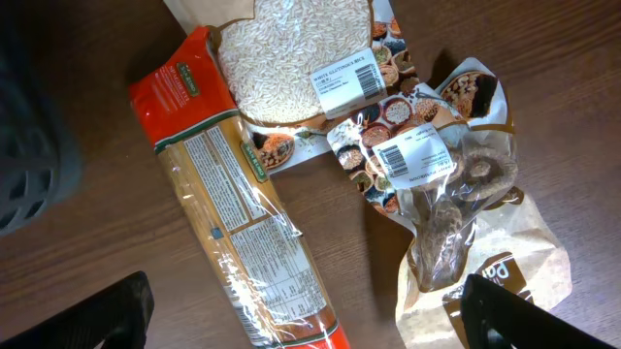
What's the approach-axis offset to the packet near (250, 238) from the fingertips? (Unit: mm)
123 millimeters.
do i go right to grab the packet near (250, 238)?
No.
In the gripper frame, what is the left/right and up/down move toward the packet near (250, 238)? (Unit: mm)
Left by 43 millimeters, down by 72 millimeters.
